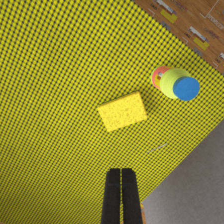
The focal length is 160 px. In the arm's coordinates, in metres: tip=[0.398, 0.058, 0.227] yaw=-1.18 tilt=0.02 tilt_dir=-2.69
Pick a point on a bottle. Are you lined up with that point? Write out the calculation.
Bottle: at (175, 83)
Where the gripper would land: (120, 106)
Gap right in the picture ≈ 0.073 m
Gap up in the picture ≈ 0.061 m
Picture right, in the arm's axes = (cos(yaw), sin(yaw)) = (cos(-1.18), sin(-1.18)) = (0.381, -0.925)
Picture up, in the arm's axes = (-sin(yaw), cos(yaw)) = (0.925, 0.381)
Move = gap right × picture right + gap up × picture up = 0.073 × (0.381, -0.925) + 0.061 × (0.925, 0.381) = (0.084, -0.044) m
New position = tip + move = (0.398, 0.058) + (0.084, -0.044) = (0.482, 0.014) m
Distance to move = √(0.084² + (-0.044)²) = 0.095 m
Lined up (within 0.02 m)? 0.095 ≥ 0.02, so no
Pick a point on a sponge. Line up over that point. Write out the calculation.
Sponge: at (122, 111)
Where the gripper would land: (120, 106)
Gap right in the picture ≈ 0.006 m
Gap up in the picture ≈ -0.010 m
Picture right, in the arm's axes = (cos(yaw), sin(yaw)) = (cos(-1.18), sin(-1.18)) = (0.381, -0.925)
Picture up, in the arm's axes = (-sin(yaw), cos(yaw)) = (0.925, 0.381)
Move = gap right × picture right + gap up × picture up = 0.006 × (0.381, -0.925) + (-0.010) × (0.925, 0.381) = (-0.007, -0.009) m
New position = tip + move = (0.398, 0.058) + (-0.007, -0.009) = (0.391, 0.049) m
Distance to move = √((-0.007)² + (-0.009)²) = 0.011 m
Lined up before the move (within 0.02 m)? 0.011 < 0.02, so yes
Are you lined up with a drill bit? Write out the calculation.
Drill bit: at (157, 147)
Where the gripper would land: (120, 106)
Gap right in the picture ≈ 0.091 m
Gap up in the picture ≈ -0.113 m
Picture right, in the arm's axes = (cos(yaw), sin(yaw)) = (cos(-1.18), sin(-1.18)) = (0.381, -0.925)
Picture up, in the arm's axes = (-sin(yaw), cos(yaw)) = (0.925, 0.381)
Move = gap right × picture right + gap up × picture up = 0.091 × (0.381, -0.925) + (-0.113) × (0.925, 0.381) = (-0.070, -0.127) m
New position = tip + move = (0.398, 0.058) + (-0.070, -0.127) = (0.328, -0.069) m
Distance to move = √((-0.070)² + (-0.127)²) = 0.145 m
Lined up (within 0.02 m)? 0.145 ≥ 0.02, so no
